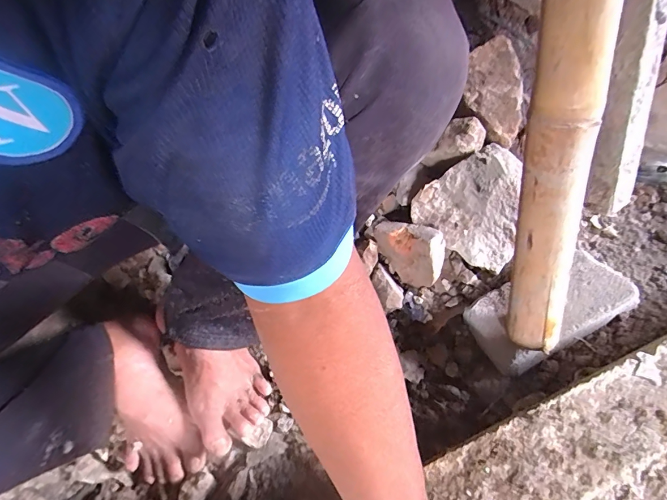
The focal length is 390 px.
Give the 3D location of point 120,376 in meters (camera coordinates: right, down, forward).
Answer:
(-0.255, 0.152, 0.468)

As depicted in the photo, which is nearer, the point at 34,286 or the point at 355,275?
the point at 355,275

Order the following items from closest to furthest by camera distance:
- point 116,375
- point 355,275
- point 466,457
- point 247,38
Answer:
point 247,38 < point 355,275 < point 466,457 < point 116,375

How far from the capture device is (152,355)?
504 millimetres

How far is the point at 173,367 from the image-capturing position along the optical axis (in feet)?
1.70

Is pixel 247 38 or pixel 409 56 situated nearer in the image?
pixel 247 38

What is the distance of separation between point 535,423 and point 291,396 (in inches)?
9.69

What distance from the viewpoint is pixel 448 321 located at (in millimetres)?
550

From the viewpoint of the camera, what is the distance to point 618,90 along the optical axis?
328 millimetres

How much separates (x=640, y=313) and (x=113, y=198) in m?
0.56

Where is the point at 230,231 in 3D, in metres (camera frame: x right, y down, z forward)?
(-0.051, -0.009, 0.193)

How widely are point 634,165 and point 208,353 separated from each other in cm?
48.3

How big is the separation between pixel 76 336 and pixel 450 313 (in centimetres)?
47.8

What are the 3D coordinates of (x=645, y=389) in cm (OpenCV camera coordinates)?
(29.9, 13.4, 37.3)

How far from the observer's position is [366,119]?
0.23 meters

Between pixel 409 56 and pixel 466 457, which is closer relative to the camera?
pixel 409 56

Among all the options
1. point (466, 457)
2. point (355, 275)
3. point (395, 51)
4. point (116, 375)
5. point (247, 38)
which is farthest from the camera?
point (116, 375)

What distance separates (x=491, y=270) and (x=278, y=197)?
43.7cm

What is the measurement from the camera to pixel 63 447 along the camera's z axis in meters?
0.42

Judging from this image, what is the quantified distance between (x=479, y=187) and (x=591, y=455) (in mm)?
335

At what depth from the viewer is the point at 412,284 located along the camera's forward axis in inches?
23.05

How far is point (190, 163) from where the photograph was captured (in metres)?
0.16

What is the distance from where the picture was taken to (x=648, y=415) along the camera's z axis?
365mm
